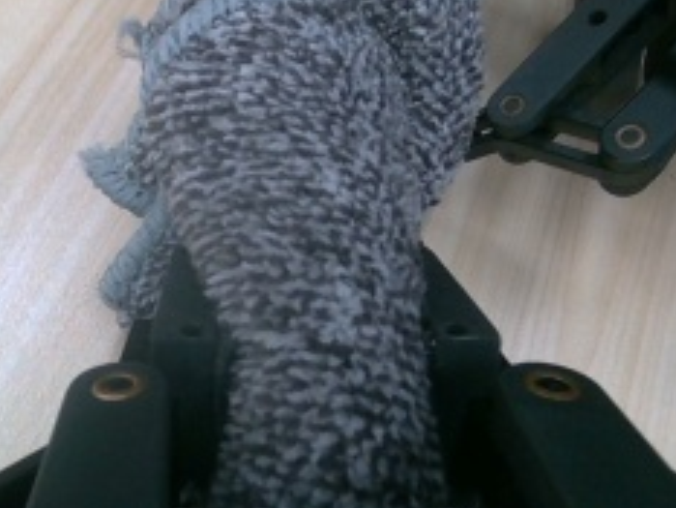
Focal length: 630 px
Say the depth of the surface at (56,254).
13.2 centimeters
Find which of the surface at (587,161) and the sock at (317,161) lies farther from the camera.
The surface at (587,161)
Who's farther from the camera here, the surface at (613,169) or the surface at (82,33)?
The surface at (82,33)
